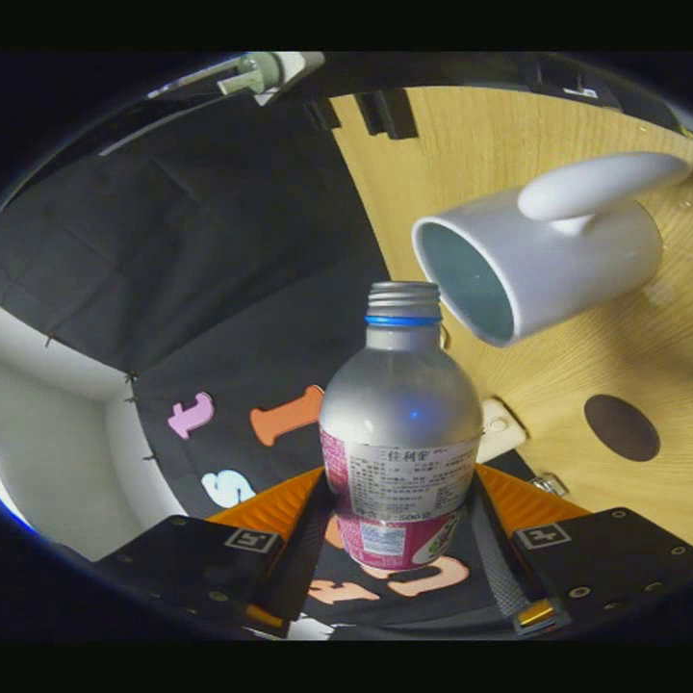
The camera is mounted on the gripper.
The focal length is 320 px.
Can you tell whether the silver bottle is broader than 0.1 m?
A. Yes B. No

B

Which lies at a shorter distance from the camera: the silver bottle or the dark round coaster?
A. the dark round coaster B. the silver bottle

B

